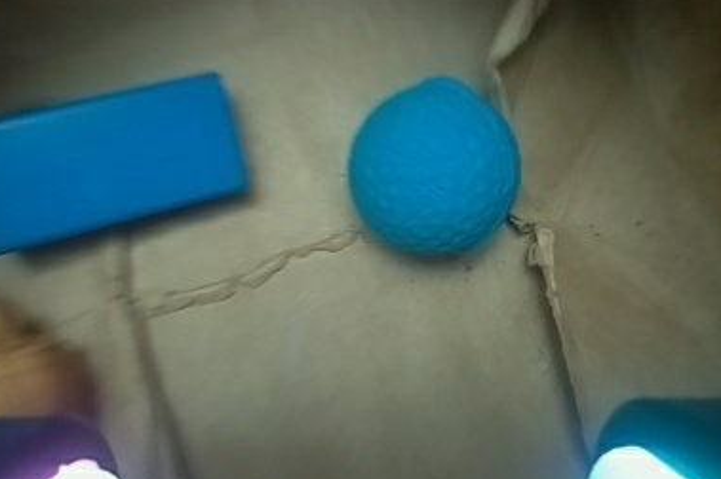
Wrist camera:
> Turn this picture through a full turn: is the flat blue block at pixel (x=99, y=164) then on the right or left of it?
Left
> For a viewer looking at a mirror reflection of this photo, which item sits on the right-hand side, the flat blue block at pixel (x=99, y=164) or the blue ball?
The flat blue block
